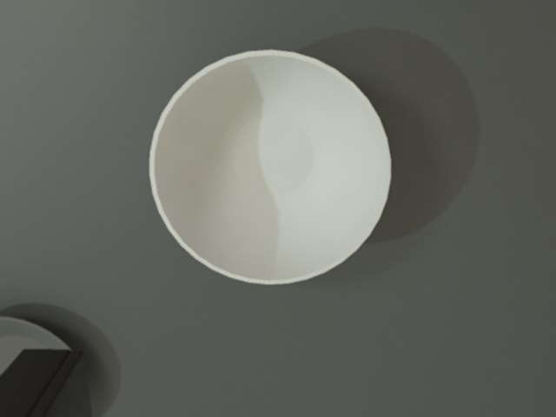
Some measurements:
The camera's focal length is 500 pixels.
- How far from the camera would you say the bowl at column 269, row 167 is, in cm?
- 40.1 centimetres.
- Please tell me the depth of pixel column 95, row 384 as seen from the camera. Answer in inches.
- 18.9 inches.
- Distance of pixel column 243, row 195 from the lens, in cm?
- 40.8 centimetres.
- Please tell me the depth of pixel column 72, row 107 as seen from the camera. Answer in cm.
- 39.3 centimetres.
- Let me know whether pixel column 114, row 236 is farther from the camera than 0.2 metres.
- Yes.
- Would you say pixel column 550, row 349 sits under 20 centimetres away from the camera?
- No.
